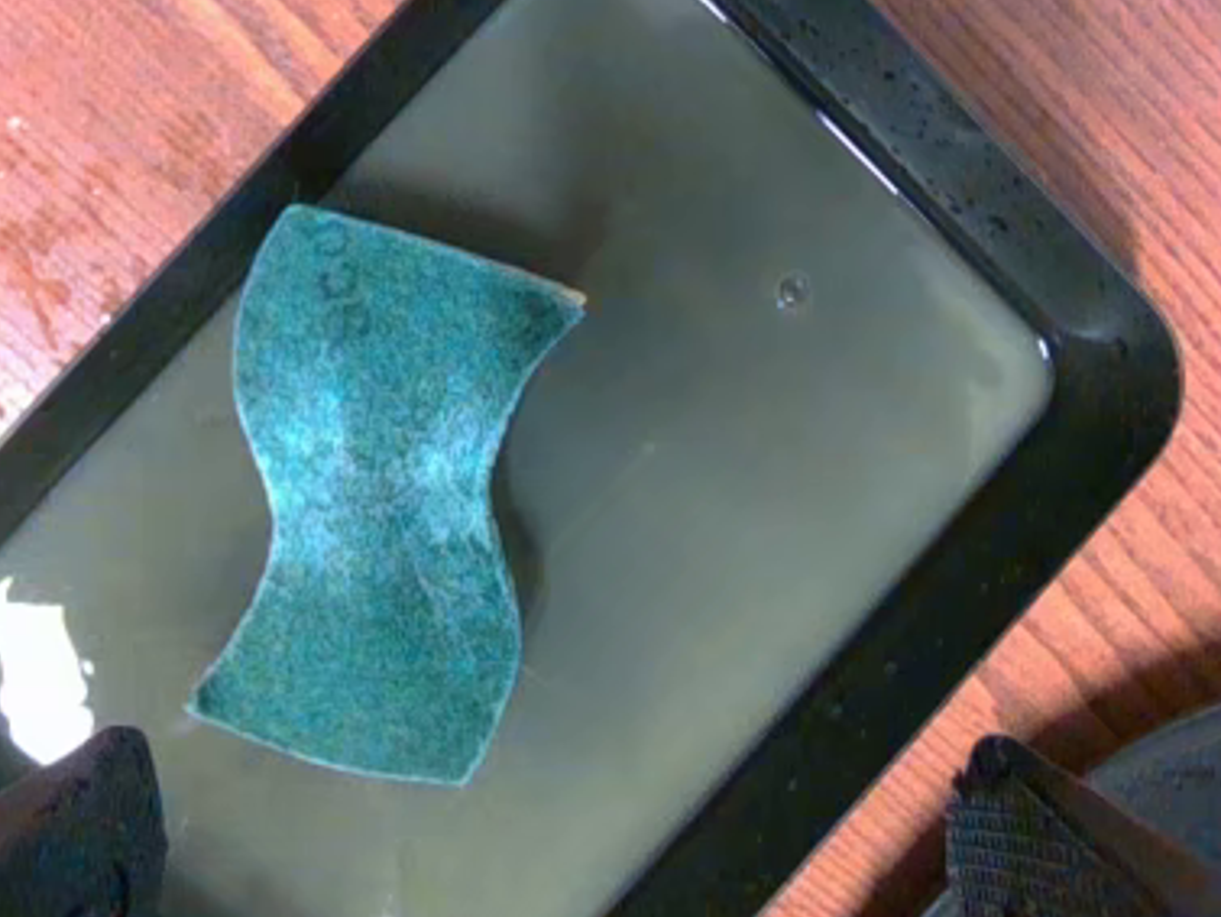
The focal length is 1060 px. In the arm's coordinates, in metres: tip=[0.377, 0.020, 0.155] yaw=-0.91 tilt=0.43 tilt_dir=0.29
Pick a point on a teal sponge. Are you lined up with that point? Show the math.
Teal sponge: at (380, 494)
Where the gripper would land: (446, 534)
Offset right in the picture: about -0.014 m
Offset up in the picture: about 0.008 m
Picture right, in the arm's axes = (cos(yaw), sin(yaw)) = (cos(-0.91), sin(-0.91)) = (0.614, -0.790)
Picture up, in the arm's axes = (-sin(yaw), cos(yaw)) = (0.790, 0.614)
Move = offset right * picture right + offset up * picture up = -0.014 * (0.614, -0.790) + 0.008 * (0.790, 0.614) = (-0.002, 0.016) m
New position = tip + move = (0.377, 0.020) + (-0.002, 0.016) = (0.375, 0.036) m
Distance to move = sqrt((-0.002)^2 + 0.016^2) = 0.016 m
Lined up (within 0.02 m)? 0.016 < 0.02, so yes
